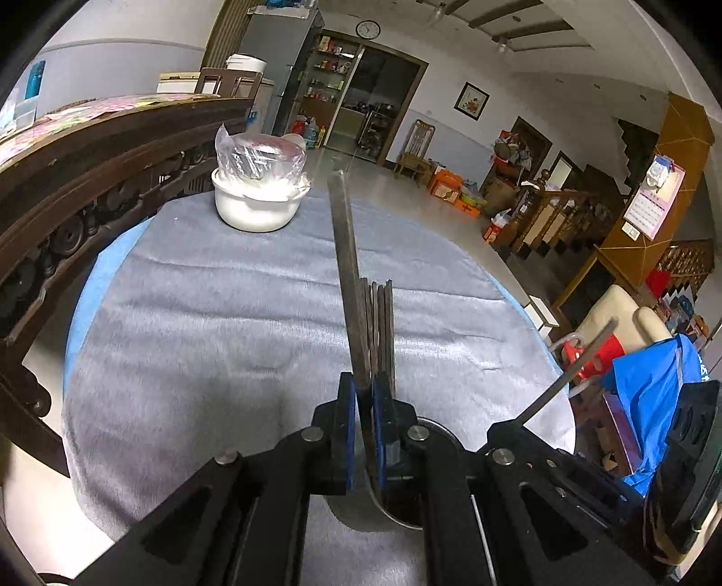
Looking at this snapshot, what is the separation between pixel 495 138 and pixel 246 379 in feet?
17.018

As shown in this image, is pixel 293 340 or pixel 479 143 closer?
pixel 293 340

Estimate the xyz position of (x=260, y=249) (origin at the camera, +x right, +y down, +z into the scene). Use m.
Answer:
(-0.164, -0.099, 0.429)

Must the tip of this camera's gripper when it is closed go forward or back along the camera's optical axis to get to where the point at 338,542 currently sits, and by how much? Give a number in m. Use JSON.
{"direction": "forward", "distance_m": 0.041}

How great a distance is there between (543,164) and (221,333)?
579.7cm

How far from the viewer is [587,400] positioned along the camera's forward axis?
3.680ft

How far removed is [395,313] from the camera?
1.415 feet

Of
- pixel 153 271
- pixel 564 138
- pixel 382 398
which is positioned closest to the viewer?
pixel 382 398

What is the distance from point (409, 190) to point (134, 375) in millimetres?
3921

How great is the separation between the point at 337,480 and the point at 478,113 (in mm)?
5117

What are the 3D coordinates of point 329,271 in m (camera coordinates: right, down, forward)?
(-0.049, -0.063, 0.450)

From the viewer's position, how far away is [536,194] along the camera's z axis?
7.995 ft

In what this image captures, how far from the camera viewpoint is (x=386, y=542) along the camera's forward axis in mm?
183

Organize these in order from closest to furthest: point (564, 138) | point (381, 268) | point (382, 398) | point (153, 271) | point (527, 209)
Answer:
point (382, 398)
point (153, 271)
point (381, 268)
point (527, 209)
point (564, 138)

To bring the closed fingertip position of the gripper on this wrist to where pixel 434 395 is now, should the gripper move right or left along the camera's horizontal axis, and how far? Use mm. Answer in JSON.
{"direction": "right", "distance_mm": 98}

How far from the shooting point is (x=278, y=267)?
1.345ft

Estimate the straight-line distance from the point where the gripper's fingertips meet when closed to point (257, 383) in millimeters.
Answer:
175

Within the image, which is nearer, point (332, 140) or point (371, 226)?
point (371, 226)

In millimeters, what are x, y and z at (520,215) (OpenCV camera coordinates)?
(1884, -1097, 2712)

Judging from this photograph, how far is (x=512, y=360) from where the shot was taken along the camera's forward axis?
17.82 inches

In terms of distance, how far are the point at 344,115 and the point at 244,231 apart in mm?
4889

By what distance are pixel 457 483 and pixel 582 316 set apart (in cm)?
245.7

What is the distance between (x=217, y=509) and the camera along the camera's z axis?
4.9 centimetres

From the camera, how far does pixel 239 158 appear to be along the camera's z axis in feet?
1.195

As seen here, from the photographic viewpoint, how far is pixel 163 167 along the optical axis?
372mm

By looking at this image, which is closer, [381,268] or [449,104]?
[381,268]

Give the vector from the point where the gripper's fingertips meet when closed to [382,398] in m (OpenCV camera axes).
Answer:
(0.009, 0.001, -0.025)
